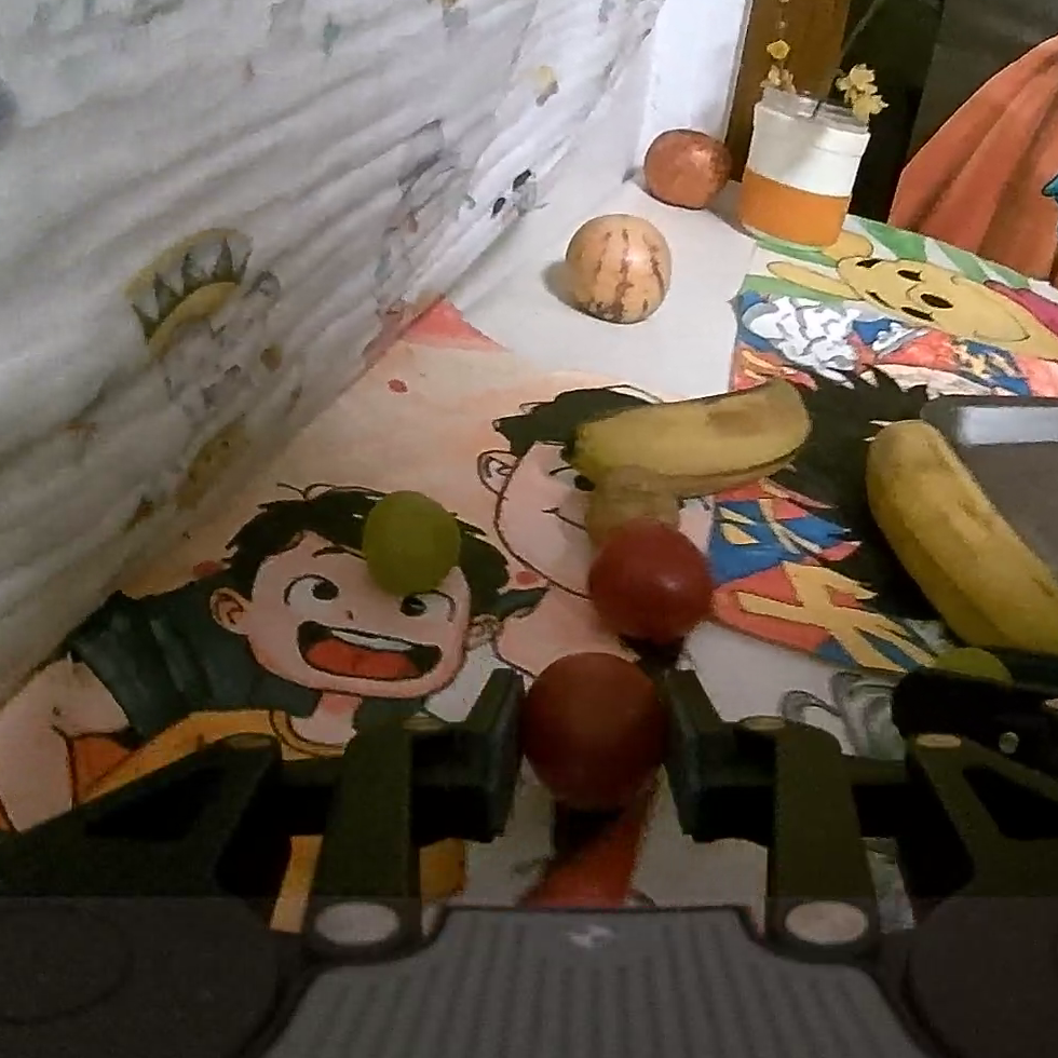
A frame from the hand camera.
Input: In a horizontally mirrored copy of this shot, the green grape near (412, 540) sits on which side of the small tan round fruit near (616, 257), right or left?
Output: right
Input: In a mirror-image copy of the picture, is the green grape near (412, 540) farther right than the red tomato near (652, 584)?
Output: yes
